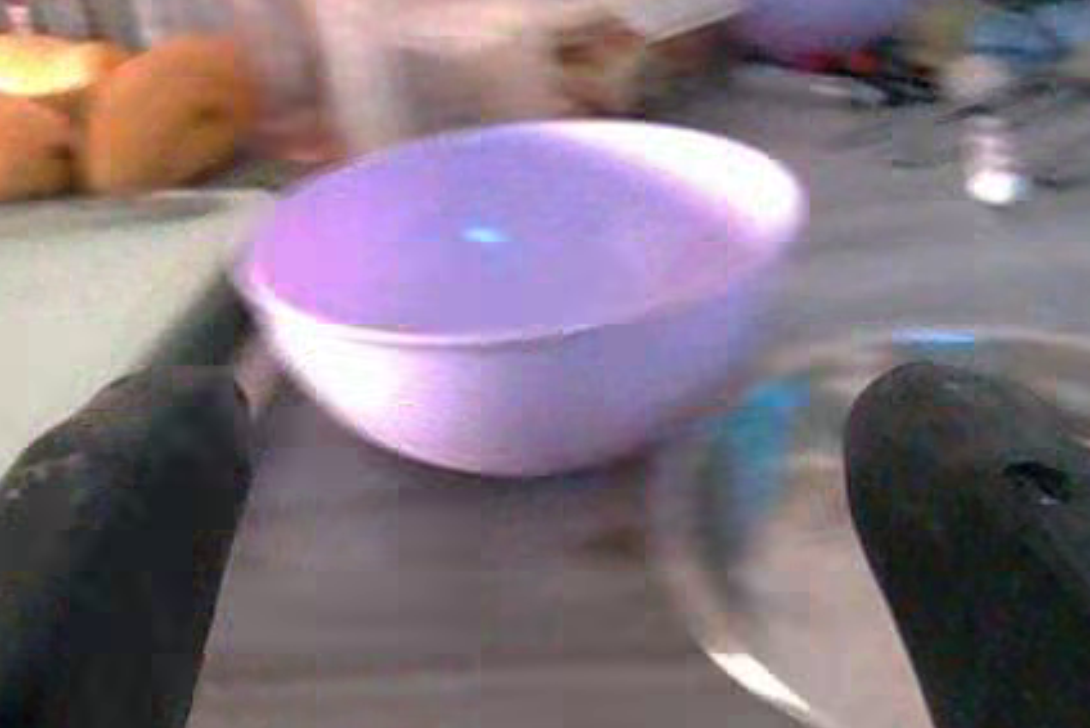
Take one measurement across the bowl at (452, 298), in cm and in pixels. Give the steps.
Physical size ≈ 11.8 cm
Opposite edges: (248, 298), (764, 298)
Size in pixels = 764 - 248 = 516 px
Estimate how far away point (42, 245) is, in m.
0.411
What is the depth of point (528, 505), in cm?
25.3
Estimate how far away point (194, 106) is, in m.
0.497
